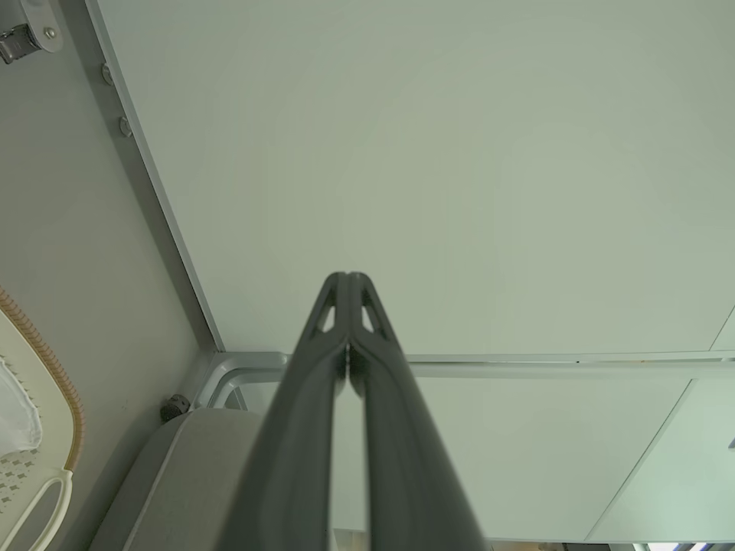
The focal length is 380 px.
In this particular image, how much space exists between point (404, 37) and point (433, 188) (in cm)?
23.9

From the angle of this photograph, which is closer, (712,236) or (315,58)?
(315,58)

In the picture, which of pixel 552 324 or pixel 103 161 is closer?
pixel 103 161

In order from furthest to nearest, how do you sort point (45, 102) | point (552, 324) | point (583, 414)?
1. point (583, 414)
2. point (552, 324)
3. point (45, 102)

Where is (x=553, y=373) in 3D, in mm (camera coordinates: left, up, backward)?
(-434, -229, -910)

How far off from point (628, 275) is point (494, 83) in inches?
18.21

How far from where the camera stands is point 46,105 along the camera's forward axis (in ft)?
1.64

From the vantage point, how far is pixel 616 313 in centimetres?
80.6

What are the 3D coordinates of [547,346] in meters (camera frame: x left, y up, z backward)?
(-0.406, -0.159, -0.879)

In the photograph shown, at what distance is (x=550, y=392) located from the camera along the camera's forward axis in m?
0.95

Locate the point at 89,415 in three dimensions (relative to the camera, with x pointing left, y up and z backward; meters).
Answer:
(0.462, -0.235, -0.584)

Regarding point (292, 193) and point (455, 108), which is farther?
point (292, 193)

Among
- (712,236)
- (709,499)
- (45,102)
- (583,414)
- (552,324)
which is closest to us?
(45,102)

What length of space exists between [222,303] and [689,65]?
0.92 meters

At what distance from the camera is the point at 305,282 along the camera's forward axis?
79.5cm

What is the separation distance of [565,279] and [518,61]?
0.42 meters

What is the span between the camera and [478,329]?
0.86 meters

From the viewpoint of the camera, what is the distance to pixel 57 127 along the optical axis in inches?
20.45

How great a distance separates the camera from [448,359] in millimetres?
921

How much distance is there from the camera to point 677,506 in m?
1.27

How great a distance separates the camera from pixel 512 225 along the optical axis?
0.69m

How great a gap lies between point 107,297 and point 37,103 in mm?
326

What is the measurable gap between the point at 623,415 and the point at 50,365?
1194 mm
